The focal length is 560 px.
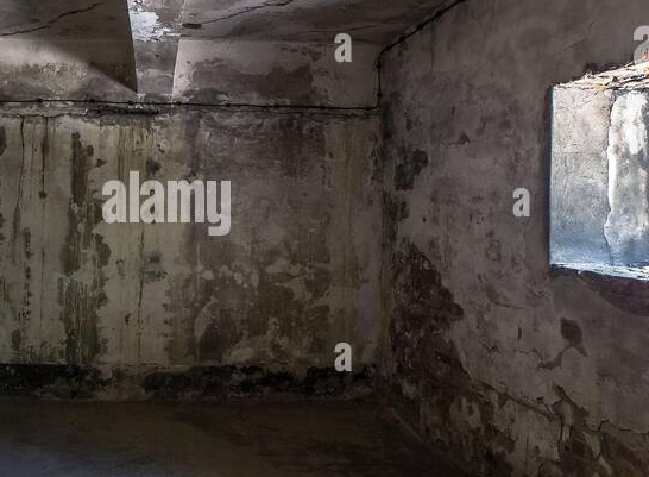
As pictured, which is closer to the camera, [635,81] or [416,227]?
[635,81]

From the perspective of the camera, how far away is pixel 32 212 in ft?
13.0

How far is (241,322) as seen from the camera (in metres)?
4.45

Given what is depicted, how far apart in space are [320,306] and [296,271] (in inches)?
13.3

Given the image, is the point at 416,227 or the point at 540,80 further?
the point at 416,227

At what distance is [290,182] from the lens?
180 inches

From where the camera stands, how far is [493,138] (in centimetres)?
334

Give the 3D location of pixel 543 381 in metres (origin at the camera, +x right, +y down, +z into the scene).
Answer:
(0.92, 0.67, 2.95)

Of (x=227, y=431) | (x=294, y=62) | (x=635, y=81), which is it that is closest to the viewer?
(x=635, y=81)

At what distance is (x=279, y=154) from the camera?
14.9 ft

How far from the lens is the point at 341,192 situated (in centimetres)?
469

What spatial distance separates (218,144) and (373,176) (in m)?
1.27

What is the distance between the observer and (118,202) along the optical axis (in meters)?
4.15

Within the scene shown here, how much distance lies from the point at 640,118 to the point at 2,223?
3933 millimetres

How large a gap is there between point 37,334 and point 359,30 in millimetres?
3330

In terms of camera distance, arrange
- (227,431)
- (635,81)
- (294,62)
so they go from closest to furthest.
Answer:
(635,81)
(227,431)
(294,62)

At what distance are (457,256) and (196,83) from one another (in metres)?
2.26

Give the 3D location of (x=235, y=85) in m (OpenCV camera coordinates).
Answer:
(-0.75, -1.19, 4.40)

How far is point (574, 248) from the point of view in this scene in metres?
2.93

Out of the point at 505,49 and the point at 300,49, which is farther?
the point at 300,49

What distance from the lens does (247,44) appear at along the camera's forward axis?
4.40 metres

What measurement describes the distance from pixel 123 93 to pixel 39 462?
9.00 feet

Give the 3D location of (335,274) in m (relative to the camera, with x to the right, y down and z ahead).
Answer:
(0.00, 0.29, 4.68)
